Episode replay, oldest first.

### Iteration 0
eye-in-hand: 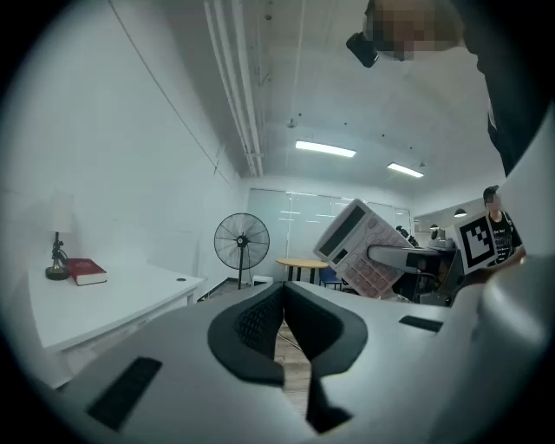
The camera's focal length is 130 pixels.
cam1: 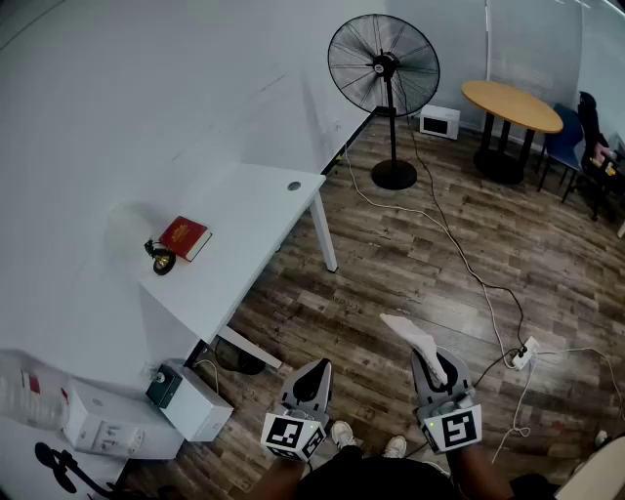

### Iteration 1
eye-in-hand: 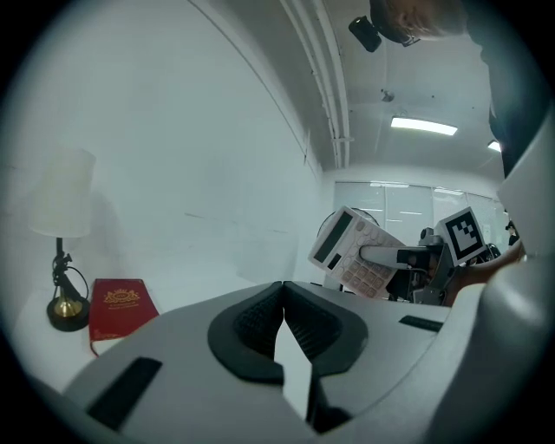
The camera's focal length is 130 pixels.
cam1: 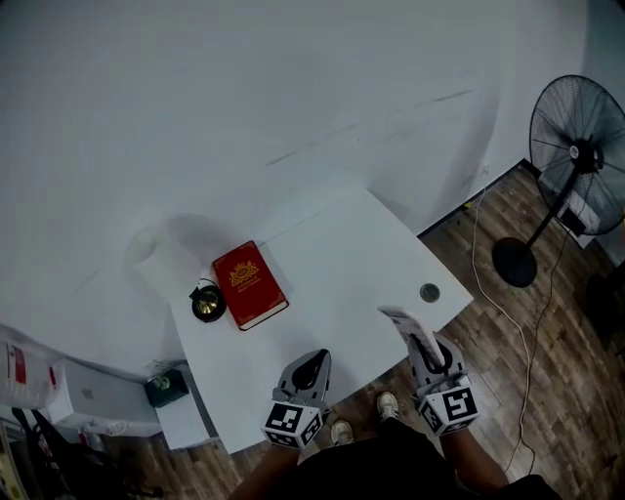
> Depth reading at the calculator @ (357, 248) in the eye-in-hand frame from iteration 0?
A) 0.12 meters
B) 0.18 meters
B) 0.18 meters
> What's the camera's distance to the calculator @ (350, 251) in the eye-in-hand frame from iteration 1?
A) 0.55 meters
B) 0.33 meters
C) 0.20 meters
C) 0.20 meters
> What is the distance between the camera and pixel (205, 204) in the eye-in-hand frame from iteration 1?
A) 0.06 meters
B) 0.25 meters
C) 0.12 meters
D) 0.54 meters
D) 0.54 meters
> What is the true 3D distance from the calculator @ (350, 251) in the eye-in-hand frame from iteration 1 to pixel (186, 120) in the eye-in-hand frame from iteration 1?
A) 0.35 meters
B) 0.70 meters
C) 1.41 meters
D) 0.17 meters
B) 0.70 meters
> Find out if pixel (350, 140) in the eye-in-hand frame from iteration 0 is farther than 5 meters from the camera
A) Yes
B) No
B) No
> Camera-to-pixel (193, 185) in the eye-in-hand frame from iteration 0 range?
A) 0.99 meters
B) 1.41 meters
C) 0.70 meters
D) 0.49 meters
B) 1.41 meters
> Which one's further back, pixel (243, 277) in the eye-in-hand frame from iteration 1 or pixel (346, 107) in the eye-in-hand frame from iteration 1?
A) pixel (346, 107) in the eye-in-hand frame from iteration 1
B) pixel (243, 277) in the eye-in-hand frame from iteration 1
A) pixel (346, 107) in the eye-in-hand frame from iteration 1
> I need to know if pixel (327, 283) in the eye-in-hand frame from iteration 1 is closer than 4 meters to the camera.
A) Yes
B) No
A) Yes
